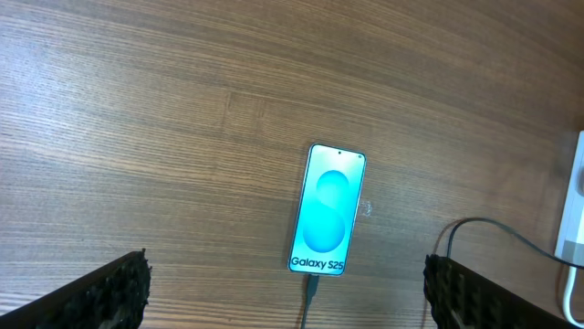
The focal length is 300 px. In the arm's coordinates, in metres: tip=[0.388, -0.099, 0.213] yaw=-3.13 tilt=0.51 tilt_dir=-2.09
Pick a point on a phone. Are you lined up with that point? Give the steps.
Phone: at (335, 164)
Where the gripper would land: (231, 191)
Offset right in the picture ≈ 0.115 m
Offset up in the picture ≈ 0.030 m
Picture right, in the arm's axes = (cos(yaw), sin(yaw)) = (cos(-3.13), sin(-3.13)) = (-1.000, -0.012)
Picture up, in the arm's axes = (-sin(yaw), cos(yaw)) = (0.012, -1.000)
Move = offset right * picture right + offset up * picture up = 0.115 * (-1.000, -0.012) + 0.030 * (0.012, -1.000) = (-0.115, -0.031) m
New position = tip + move = (0.388, -0.099) + (-0.115, -0.031) = (0.273, -0.130) m
Distance to move = sqrt((-0.115)^2 + (-0.031)^2) = 0.119 m
Lined up (within 0.02 m)? 0.119 >= 0.02, so no
